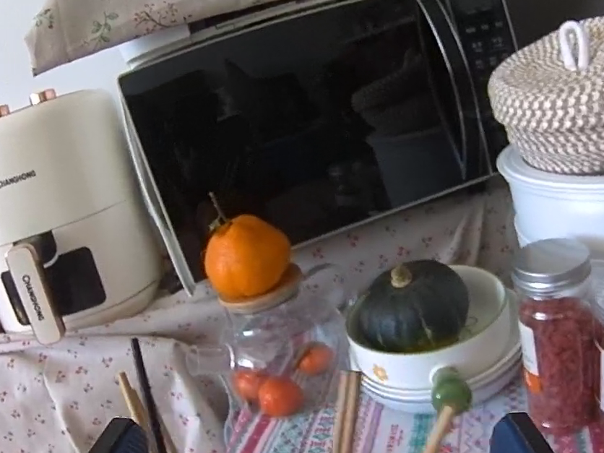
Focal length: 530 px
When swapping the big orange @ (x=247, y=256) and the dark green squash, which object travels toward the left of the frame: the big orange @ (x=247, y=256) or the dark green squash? the dark green squash
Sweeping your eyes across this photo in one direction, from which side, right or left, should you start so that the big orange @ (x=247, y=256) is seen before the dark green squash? left
